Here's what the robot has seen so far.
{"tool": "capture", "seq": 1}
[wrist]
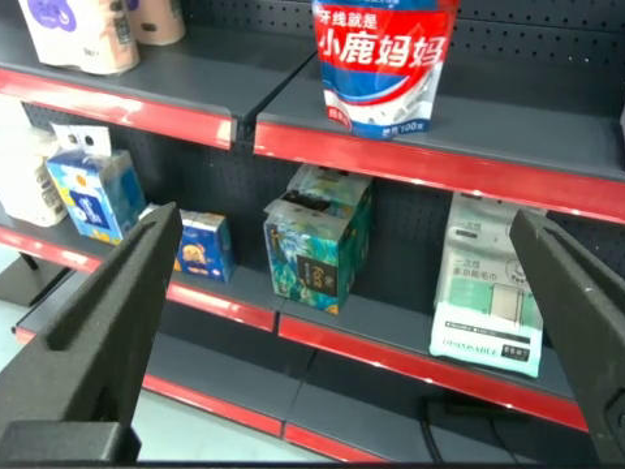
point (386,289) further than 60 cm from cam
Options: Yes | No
Yes
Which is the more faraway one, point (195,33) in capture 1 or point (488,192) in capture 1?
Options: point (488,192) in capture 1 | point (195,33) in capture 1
point (195,33) in capture 1
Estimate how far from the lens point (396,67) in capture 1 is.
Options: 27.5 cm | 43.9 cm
43.9 cm
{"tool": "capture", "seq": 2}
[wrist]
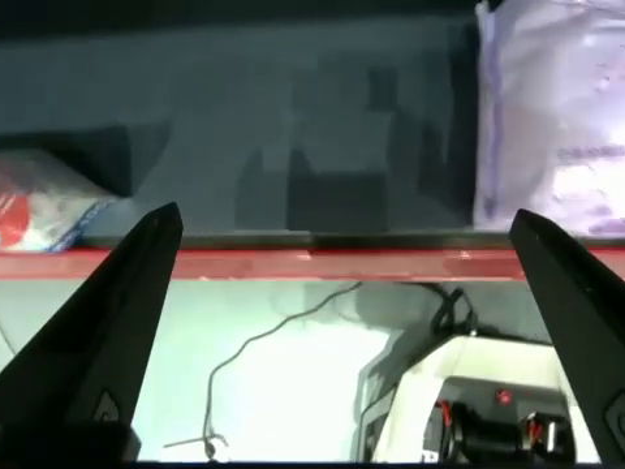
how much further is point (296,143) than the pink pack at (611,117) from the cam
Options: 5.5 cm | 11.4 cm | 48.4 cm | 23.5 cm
11.4 cm
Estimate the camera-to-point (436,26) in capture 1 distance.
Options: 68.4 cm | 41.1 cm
41.1 cm
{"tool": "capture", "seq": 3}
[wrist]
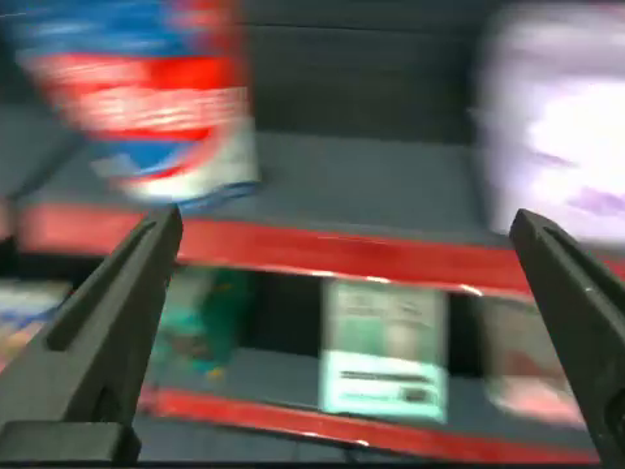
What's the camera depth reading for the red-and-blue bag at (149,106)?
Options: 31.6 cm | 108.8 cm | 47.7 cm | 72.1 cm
31.6 cm
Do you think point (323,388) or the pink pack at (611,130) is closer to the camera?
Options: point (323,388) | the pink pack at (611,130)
the pink pack at (611,130)
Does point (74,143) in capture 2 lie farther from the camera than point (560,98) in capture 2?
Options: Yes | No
Yes
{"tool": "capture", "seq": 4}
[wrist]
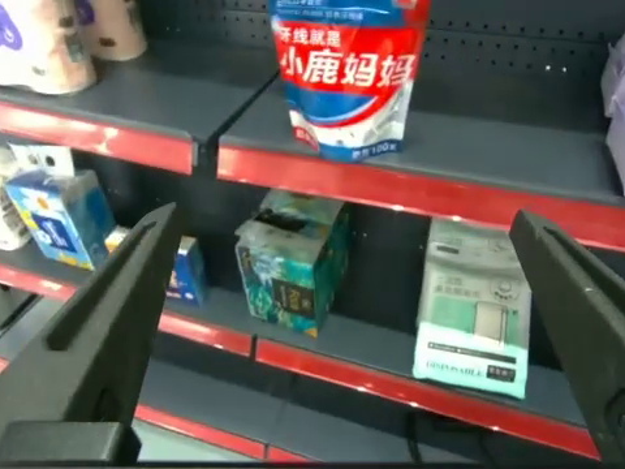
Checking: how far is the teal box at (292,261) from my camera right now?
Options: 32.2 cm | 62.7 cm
62.7 cm
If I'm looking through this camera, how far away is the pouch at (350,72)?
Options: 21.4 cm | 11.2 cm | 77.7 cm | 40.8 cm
40.8 cm
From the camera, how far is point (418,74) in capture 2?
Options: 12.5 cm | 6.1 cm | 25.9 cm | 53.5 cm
25.9 cm
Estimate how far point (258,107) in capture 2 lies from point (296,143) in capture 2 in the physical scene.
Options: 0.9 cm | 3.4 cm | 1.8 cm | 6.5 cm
3.4 cm
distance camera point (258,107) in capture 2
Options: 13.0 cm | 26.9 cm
26.9 cm
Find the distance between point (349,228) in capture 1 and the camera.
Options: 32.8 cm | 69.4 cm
69.4 cm
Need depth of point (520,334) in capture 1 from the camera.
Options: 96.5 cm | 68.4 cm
68.4 cm
